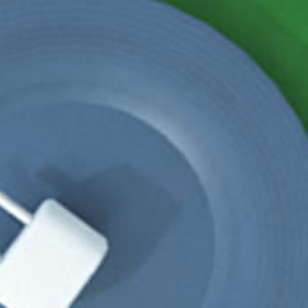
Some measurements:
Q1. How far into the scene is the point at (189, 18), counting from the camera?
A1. 23.4 cm

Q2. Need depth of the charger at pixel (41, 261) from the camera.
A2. 21.4 cm

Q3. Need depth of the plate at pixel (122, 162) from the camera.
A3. 24.3 cm

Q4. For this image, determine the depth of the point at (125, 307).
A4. 24.5 cm

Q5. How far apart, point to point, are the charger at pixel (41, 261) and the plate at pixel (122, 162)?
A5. 5.3 cm

